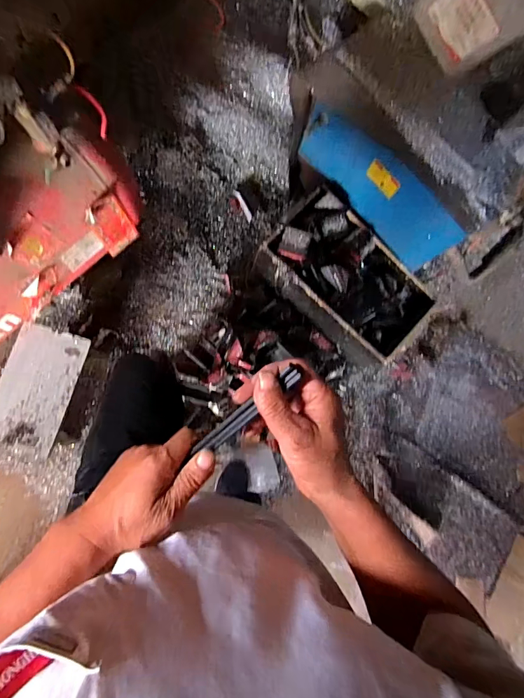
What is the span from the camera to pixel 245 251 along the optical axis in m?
1.507

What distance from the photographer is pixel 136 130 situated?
1532 millimetres

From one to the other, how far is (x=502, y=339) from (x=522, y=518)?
68.9 cm

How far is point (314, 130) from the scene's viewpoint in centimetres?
116.6

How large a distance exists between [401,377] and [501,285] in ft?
1.953

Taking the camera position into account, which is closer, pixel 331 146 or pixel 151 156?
pixel 331 146

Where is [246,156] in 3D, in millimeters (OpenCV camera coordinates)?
(-59, -732, 1521)

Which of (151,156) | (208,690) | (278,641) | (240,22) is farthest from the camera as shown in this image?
(240,22)

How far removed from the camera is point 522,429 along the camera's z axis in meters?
1.565

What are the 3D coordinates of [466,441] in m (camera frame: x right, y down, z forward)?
(0.780, 0.353, 1.530)

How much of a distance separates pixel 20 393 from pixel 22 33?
109.7cm

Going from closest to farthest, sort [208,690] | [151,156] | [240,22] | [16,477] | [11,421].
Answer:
[208,690] → [11,421] → [16,477] → [151,156] → [240,22]

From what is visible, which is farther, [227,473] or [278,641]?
[227,473]

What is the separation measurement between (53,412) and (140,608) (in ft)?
3.316

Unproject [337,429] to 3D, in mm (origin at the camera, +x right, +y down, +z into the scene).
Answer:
(69, 73, 366)

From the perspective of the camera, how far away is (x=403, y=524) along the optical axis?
145.7 centimetres

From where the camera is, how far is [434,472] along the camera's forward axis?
1.497 meters

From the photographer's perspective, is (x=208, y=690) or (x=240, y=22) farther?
(x=240, y=22)

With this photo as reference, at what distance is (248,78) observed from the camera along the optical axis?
1.532 meters

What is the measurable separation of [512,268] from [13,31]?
6.392 feet

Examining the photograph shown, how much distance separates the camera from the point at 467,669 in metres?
0.304

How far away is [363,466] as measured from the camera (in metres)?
1.481

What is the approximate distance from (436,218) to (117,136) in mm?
1181
